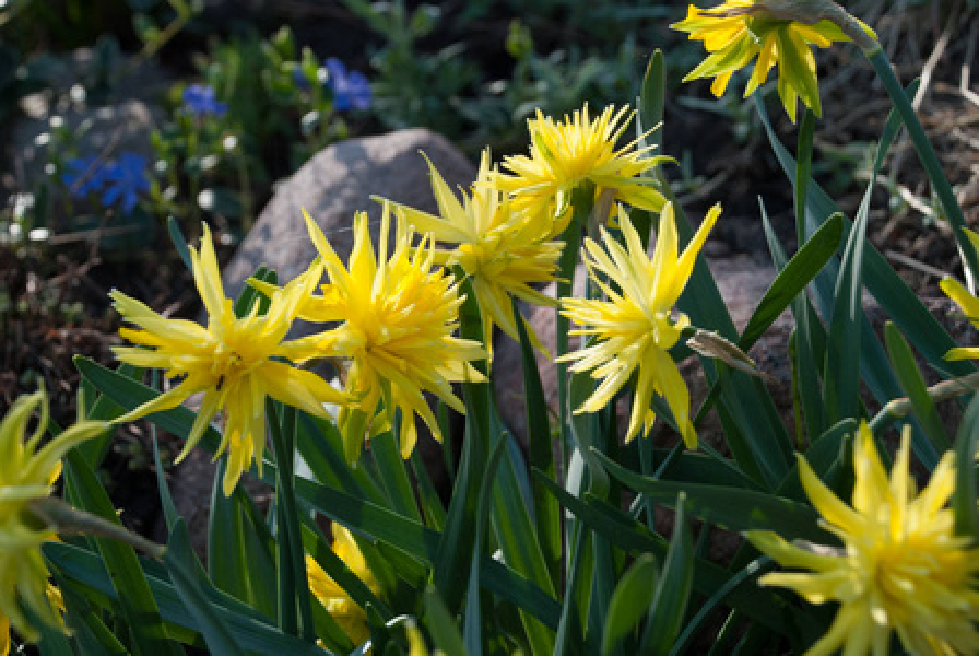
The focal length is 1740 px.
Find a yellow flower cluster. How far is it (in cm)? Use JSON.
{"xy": [427, 300], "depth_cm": 39.0}
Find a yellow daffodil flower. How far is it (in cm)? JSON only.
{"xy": [228, 361], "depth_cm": 37.1}
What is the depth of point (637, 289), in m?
0.385
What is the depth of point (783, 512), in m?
0.392
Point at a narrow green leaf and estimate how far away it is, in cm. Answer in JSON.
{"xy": [468, 473], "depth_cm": 41.3}
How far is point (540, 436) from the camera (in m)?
0.454
